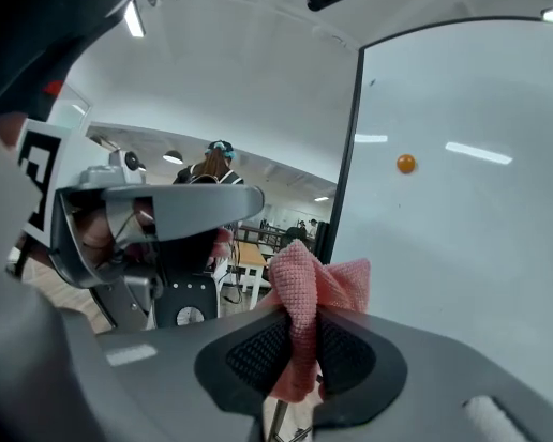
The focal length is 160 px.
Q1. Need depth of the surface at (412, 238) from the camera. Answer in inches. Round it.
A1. 8

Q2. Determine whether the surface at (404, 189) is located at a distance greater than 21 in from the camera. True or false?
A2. false

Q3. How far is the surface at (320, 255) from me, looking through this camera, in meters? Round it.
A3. 0.33

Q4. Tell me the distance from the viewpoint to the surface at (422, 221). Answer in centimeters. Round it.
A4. 19

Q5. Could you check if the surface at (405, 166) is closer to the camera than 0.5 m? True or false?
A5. true

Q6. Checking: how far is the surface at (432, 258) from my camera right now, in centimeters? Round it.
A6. 17

